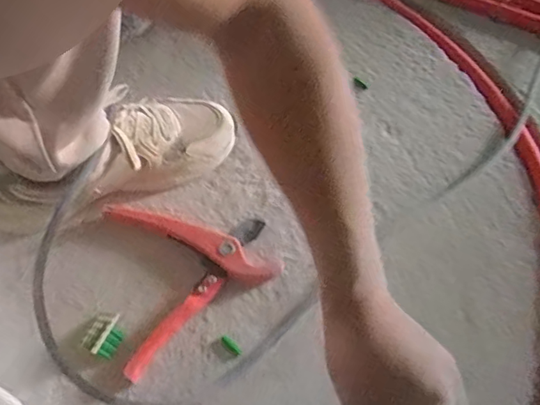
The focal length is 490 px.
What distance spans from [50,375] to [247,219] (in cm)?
25.0

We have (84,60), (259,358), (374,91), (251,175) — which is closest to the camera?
(84,60)

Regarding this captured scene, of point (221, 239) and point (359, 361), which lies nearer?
point (359, 361)

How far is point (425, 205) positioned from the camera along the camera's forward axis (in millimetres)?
548

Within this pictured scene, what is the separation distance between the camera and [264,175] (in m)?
0.593

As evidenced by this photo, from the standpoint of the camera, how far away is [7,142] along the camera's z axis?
0.419 meters

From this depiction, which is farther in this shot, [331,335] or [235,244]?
[235,244]

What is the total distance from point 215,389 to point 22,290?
24.3 cm

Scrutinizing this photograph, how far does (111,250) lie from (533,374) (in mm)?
436

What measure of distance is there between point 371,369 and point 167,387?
21.1 cm

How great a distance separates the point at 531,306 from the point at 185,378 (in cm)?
33.9

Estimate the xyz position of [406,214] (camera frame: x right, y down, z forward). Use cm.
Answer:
(15.1, 1.4, 54.3)

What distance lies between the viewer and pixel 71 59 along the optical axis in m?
0.414

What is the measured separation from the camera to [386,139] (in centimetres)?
60.8

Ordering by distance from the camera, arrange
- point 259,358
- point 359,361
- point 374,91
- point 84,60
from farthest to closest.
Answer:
1. point 374,91
2. point 259,358
3. point 84,60
4. point 359,361

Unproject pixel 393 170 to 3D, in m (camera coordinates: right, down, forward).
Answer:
(0.146, -0.038, 0.581)

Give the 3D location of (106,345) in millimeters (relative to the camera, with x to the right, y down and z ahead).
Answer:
(-155, 135, 466)

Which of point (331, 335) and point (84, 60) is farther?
point (84, 60)

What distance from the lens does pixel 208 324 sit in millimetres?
486

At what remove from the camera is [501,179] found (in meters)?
0.567

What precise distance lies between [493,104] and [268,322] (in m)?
0.401

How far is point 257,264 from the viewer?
0.508m

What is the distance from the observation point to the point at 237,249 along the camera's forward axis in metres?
0.515
